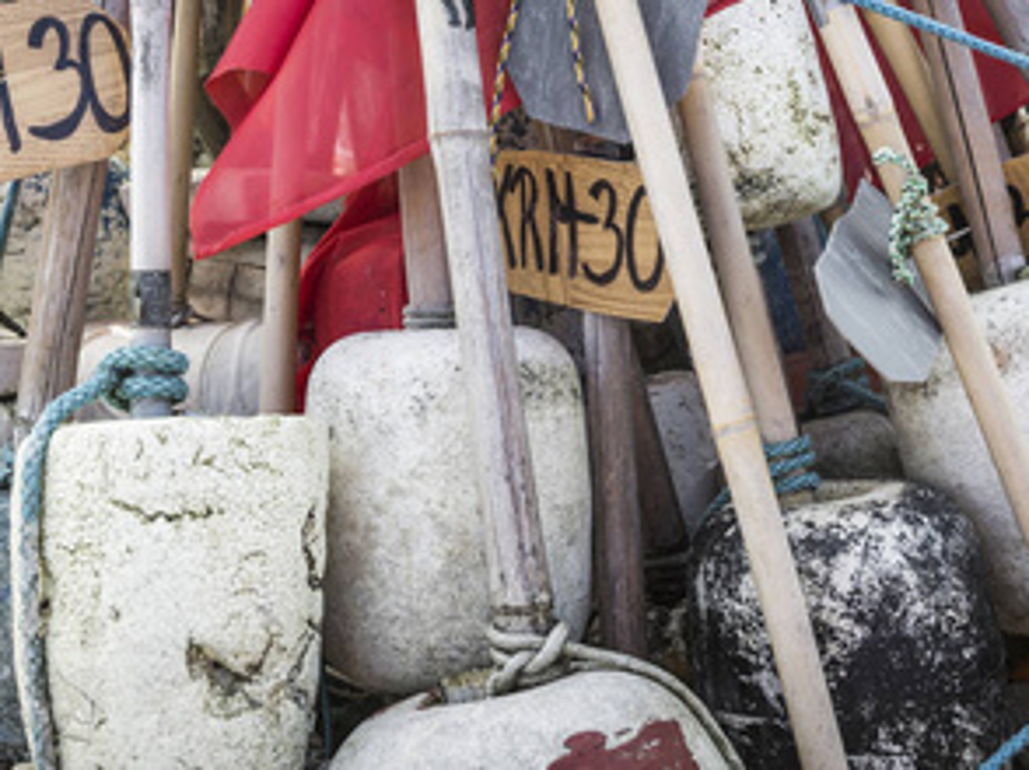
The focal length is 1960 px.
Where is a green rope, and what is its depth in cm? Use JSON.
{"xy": [908, 215], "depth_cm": 132.9}
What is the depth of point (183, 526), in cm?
119.3
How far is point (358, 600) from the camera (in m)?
1.31
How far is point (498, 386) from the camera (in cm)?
126.3
